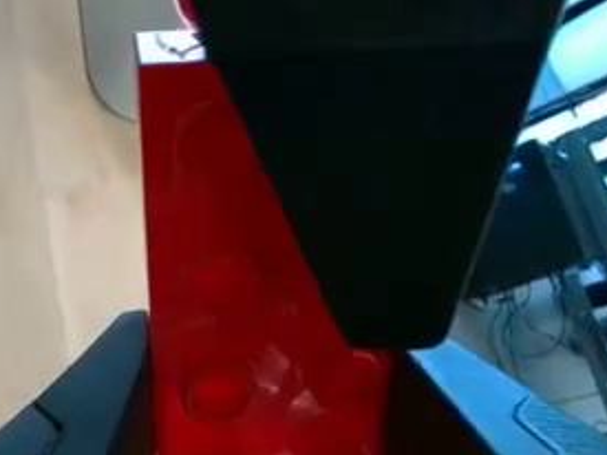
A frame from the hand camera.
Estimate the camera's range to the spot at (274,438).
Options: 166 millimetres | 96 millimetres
96 millimetres
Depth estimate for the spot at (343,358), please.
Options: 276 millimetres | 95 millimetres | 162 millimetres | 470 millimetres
95 millimetres
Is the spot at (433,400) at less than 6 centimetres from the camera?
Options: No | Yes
No
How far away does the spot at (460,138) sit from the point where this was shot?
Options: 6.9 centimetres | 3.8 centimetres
6.9 centimetres
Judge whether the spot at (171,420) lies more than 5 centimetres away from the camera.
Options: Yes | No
Yes
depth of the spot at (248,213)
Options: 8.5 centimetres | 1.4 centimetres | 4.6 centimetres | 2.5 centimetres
8.5 centimetres
